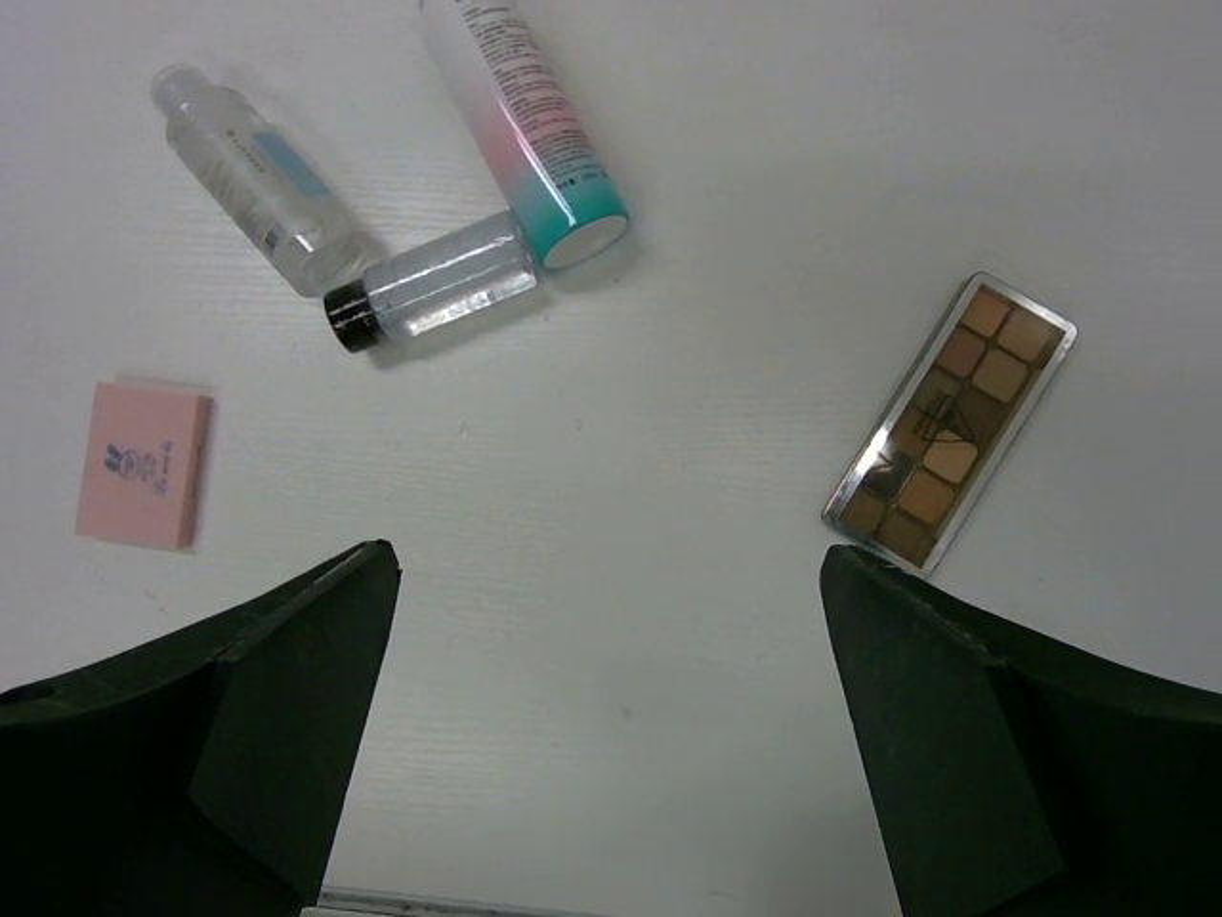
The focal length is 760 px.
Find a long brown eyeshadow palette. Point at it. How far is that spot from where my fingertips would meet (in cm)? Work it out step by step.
Where the fingertips would meet: pixel (604, 561), depth ≈ 14.9 cm
Long brown eyeshadow palette: pixel (957, 411), depth ≈ 32.2 cm
Ahead = object depth - fingertip depth = 32.2 - 14.9 = 17.3 cm
Right of the fingertips ≈ 15.2 cm
Down from the fingertips ≈ -4.0 cm
Distance = sqrt(ahead^2 + right^2 + down^2) = sqrt(17.3^2 + 15.2^2 + (-4.0)^2) = 23.4 cm
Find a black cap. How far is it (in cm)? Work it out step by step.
Position in the image: (350, 310)
Opposite edges: (341, 289), (364, 349)
Apparent size = sqrt((364 - 341)^2 + (349 - 289)^2) = 64 px
Physical size ≈ 2.7 cm
Depth = focal length * physical size / apparent size = 760 * 2.7 / 64 = 32.1 cm
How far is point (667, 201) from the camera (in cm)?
34.2
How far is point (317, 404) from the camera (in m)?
0.350
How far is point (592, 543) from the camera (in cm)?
33.8
